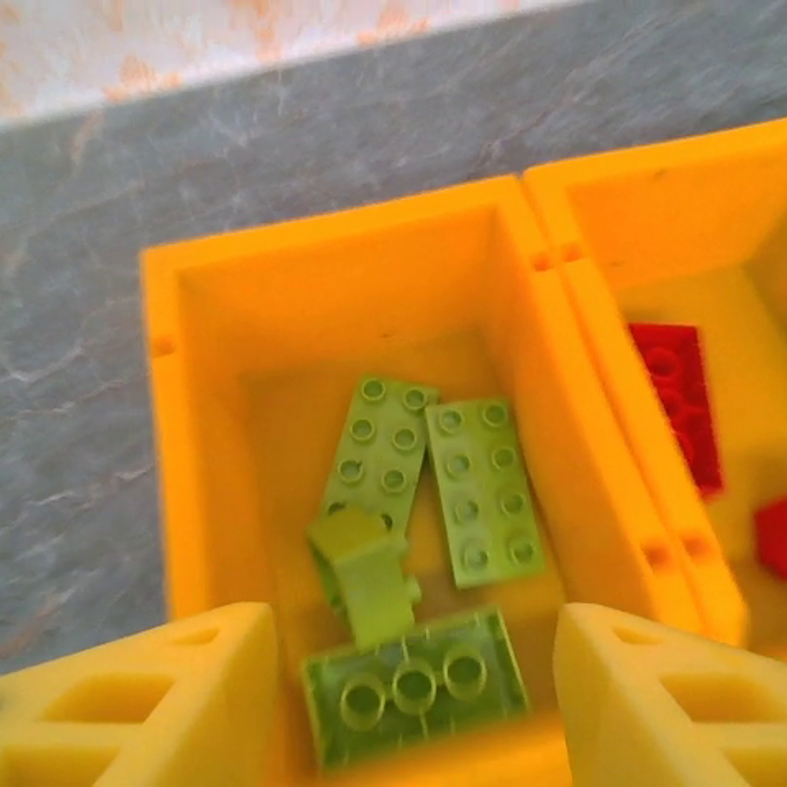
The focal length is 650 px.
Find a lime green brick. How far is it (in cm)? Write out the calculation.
Position in the image: (441, 681)
Edge pixels: (311, 716), (514, 657)
Span in the image = √((514 − 311)² + (716 − 657)²) = 211 px
Physical span ≈ 6.3 cm
Depth = focal length × physical span / span in the image = 650 × 6.3 / 211 = 19.4 cm
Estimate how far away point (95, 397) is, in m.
0.261
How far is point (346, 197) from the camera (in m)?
0.300
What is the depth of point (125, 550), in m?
0.236
